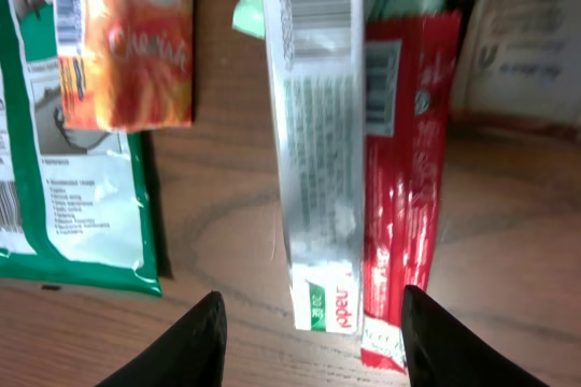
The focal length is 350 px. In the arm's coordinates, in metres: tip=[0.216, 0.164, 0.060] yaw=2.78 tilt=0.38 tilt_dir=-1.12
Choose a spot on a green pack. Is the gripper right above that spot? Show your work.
Green pack: at (62, 224)
Going straight down, the gripper lands at: (327, 283)
Error right in the image ~ -0.157 m
Error up in the image ~ 0.000 m
Image right, in the arm's axes = (cos(yaw), sin(yaw)) = (cos(2.78), sin(2.78)) = (-0.935, 0.354)
Image up, in the arm's axes = (-sin(yaw), cos(yaw)) = (-0.354, -0.935)
Move = error right * image right + error up * image up = -0.157 * (-0.935, 0.354) + 0.000 * (-0.354, -0.935) = (0.147, -0.056) m
New position = tip + move = (0.216, 0.164) + (0.147, -0.056) = (0.363, 0.108) m
Distance to move = sqrt(0.147**2 + (-0.056)**2) = 0.157 m
Lined up (within 0.02 m)? 0.157 >= 0.02, so no
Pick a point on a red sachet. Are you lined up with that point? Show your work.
Red sachet: at (411, 42)
Going straight down, the gripper lands at: (327, 283)
Error right in the image ~ 0.023 m
Error up in the image ~ 0.080 m
Image right, in the arm's axes = (cos(yaw), sin(yaw)) = (cos(2.78), sin(2.78)) = (-0.935, 0.354)
Image up, in the arm's axes = (-sin(yaw), cos(yaw)) = (-0.354, -0.935)
Move = error right * image right + error up * image up = 0.023 * (-0.935, 0.354) + 0.080 * (-0.354, -0.935) = (-0.050, -0.067) m
New position = tip + move = (0.216, 0.164) + (-0.050, -0.067) = (0.166, 0.097) m
Distance to move = sqrt((-0.050)**2 + (-0.067)**2) = 0.084 m
Lined up (within 0.02 m)? 0.084 >= 0.02, so no
